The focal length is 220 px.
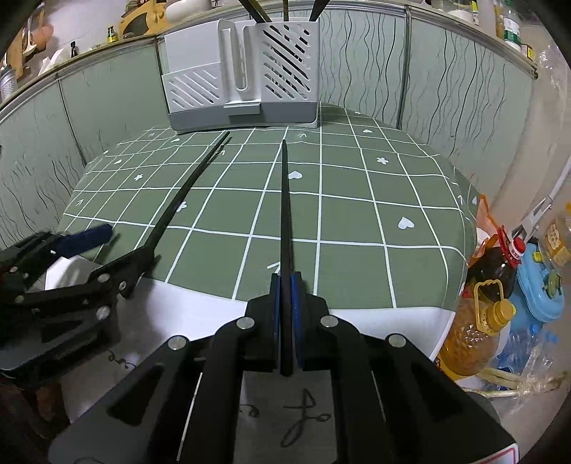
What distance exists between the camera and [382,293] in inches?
4.70

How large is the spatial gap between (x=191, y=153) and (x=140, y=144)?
0.16 meters

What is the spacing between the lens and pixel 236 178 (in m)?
0.20

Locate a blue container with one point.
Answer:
[539, 286]

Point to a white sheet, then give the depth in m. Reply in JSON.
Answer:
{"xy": [375, 321], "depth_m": 0.107}

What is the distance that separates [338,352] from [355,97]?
643 millimetres

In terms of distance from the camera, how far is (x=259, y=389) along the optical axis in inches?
3.26

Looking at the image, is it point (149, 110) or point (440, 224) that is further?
point (149, 110)

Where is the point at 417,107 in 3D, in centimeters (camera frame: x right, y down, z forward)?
(36.5, -32.7, 44.8)

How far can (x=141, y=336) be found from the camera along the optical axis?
0.332 feet

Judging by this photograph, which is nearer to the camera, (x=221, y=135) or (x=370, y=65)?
(x=221, y=135)

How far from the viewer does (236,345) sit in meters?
0.07

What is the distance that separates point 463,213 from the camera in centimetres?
17.0

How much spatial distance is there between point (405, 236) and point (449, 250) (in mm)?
41

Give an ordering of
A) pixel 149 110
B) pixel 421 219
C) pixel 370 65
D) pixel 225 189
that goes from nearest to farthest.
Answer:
pixel 421 219
pixel 225 189
pixel 370 65
pixel 149 110

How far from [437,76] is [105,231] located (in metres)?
0.71

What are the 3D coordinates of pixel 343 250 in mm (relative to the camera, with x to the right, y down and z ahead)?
(41, 15, 145)

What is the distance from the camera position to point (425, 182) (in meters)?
0.19

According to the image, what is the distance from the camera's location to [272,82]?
25.3 centimetres
